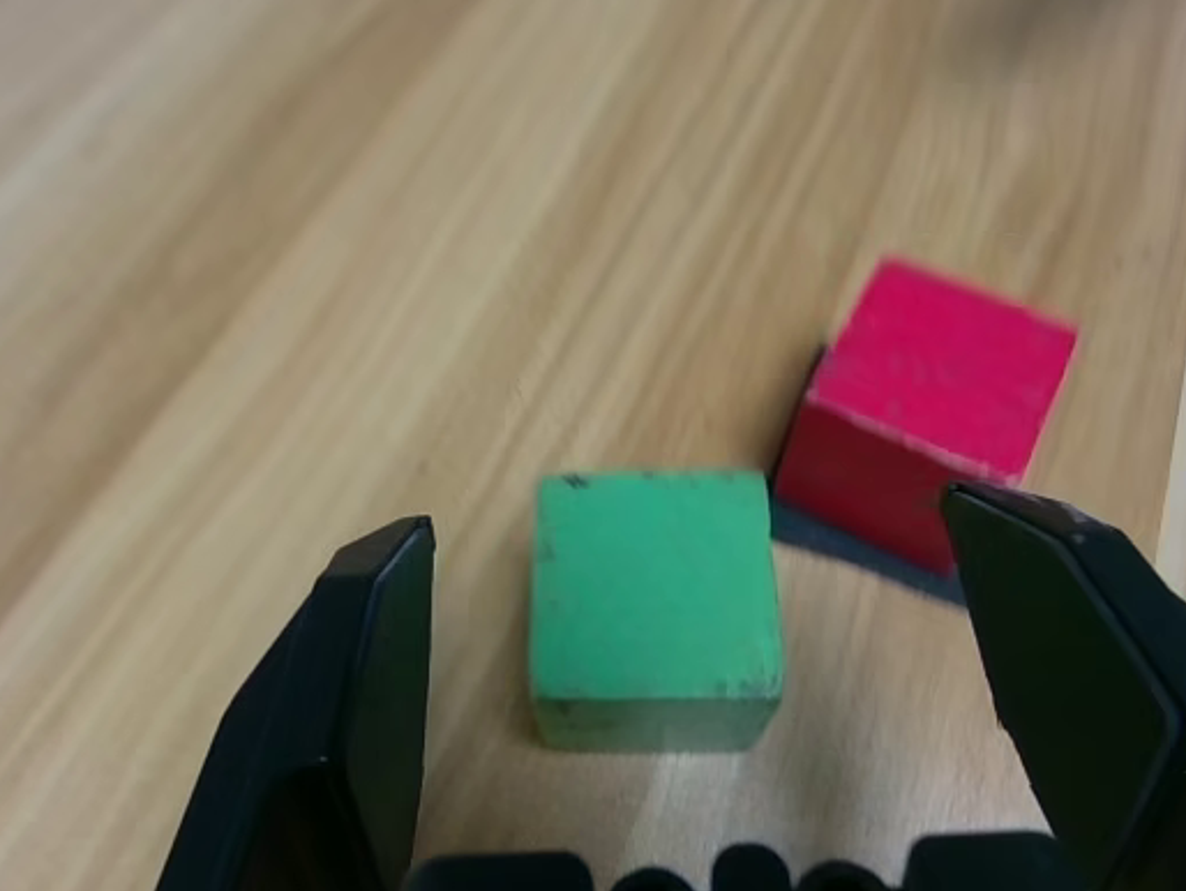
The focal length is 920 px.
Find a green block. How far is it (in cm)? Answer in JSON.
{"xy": [658, 640], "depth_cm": 14.5}
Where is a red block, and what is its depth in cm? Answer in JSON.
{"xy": [935, 386], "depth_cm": 16.6}
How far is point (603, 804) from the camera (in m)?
0.170
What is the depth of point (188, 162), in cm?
25.4
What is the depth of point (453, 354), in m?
0.221
